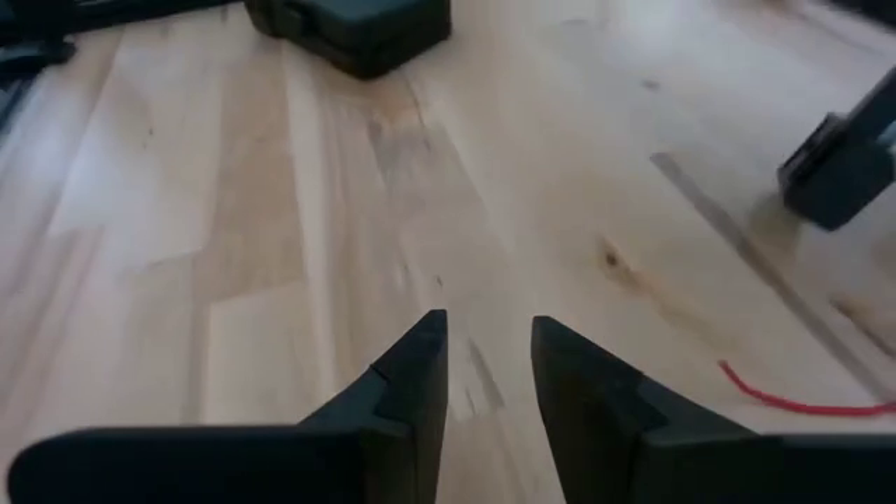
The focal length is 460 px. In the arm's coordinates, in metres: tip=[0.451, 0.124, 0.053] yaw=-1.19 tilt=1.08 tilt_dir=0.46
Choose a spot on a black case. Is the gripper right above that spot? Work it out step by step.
Black case: at (366, 34)
Where the gripper would land: (505, 424)
Gap right in the picture ≈ -0.068 m
Gap up in the picture ≈ 0.232 m
Picture right, in the arm's axes = (cos(yaw), sin(yaw)) = (cos(-1.19), sin(-1.19)) = (0.372, -0.928)
Picture up, in the arm's axes = (-sin(yaw), cos(yaw)) = (0.928, 0.372)
Move = gap right · picture right + gap up · picture up = -0.068 · (0.372, -0.928) + 0.232 · (0.928, 0.372) = (0.190, 0.149) m
Goal = tip + move = (0.451, 0.124) + (0.190, 0.149) = (0.641, 0.273) m
Distance to move = √(0.190² + 0.149²) = 0.241 m
Lined up (within 0.02 m)? 0.241 ≥ 0.02, so no
